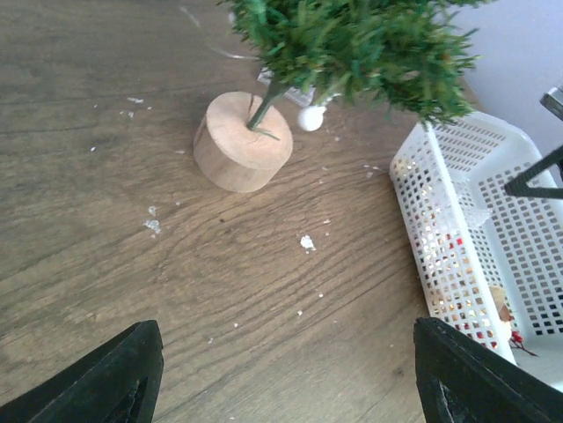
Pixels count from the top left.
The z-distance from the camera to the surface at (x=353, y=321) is 37.1 cm.
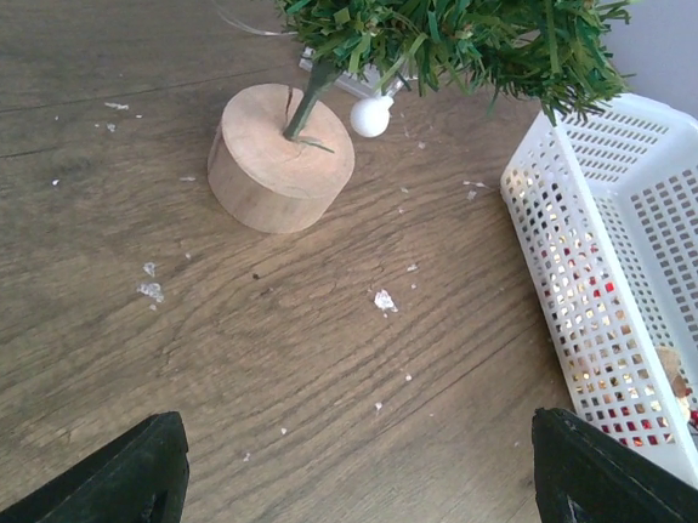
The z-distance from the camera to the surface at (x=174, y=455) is 8.9 cm.
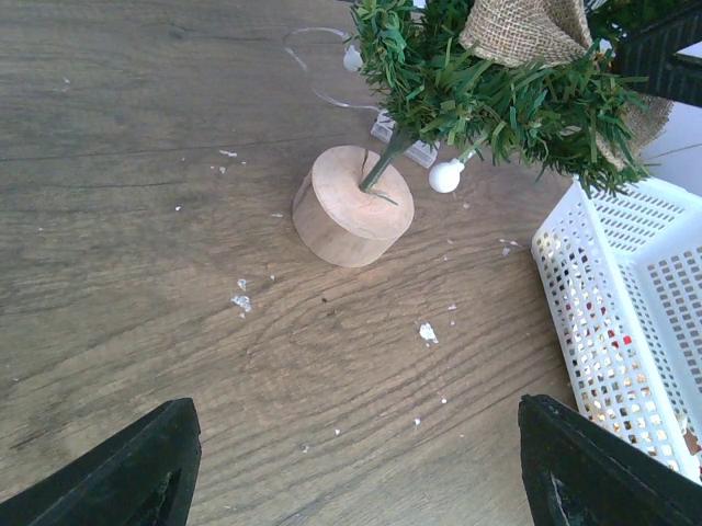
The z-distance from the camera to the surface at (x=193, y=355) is 28.8 cm.
